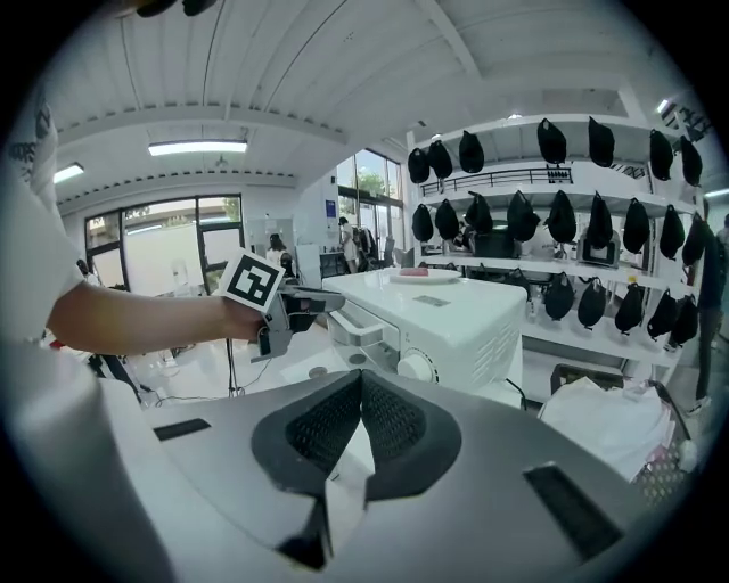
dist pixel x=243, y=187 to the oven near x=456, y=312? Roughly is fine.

4.1 meters

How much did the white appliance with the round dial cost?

I can't tell its price from the photo.

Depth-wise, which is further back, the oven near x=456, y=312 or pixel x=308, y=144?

Pixel x=308, y=144

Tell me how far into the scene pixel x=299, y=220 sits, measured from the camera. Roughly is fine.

3.5 meters

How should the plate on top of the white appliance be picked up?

Grip it gently by the rim and keep it level so that what's on it doesn't slide off.

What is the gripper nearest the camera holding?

Nothing, it's empty.

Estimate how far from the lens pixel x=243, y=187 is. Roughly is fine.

2.7 meters

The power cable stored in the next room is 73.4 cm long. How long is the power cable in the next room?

The power cable in the next room is 73.4 cm long.

